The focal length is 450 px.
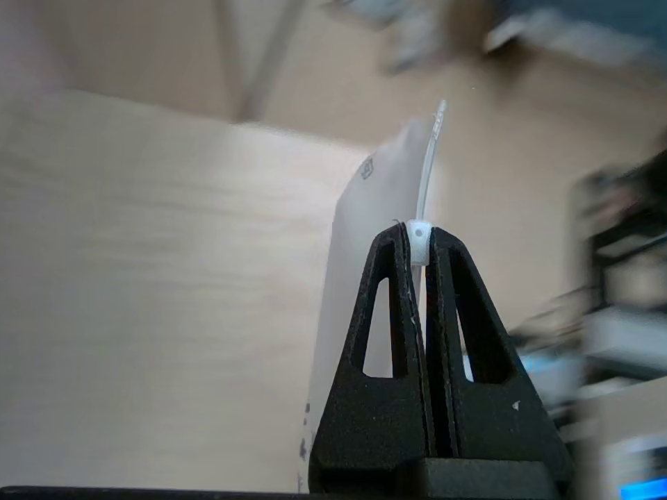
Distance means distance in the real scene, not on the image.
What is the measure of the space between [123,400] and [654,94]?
1.611 m

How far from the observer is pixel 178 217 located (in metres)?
0.351

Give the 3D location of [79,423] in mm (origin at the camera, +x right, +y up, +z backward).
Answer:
(-150, -104, -282)

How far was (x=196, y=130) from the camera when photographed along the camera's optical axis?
1.272 feet

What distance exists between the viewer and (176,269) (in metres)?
0.332

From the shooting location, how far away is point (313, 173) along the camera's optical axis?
0.378m

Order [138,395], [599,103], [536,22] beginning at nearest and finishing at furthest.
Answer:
[138,395]
[536,22]
[599,103]

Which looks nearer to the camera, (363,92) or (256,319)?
(256,319)

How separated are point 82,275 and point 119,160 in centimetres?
9.8

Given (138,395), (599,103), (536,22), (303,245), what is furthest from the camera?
(599,103)

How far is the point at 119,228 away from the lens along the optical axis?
34.4 cm

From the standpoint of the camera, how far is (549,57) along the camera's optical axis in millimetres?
1316

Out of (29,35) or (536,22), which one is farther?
(536,22)

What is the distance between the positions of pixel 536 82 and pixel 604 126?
0.302 metres

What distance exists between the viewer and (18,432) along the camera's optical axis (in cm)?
27.7

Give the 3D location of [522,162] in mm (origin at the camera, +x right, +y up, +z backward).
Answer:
(616, 288, -1420)

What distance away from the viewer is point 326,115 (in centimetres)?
142.9

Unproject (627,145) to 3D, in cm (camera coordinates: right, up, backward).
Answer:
(104.6, 37.4, -150.4)

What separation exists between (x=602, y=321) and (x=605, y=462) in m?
0.161

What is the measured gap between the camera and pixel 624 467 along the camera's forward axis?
40.2cm

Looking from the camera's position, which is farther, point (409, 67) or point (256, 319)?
point (409, 67)

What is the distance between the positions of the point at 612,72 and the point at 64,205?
1.487 metres

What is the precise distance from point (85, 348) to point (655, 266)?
0.625 m
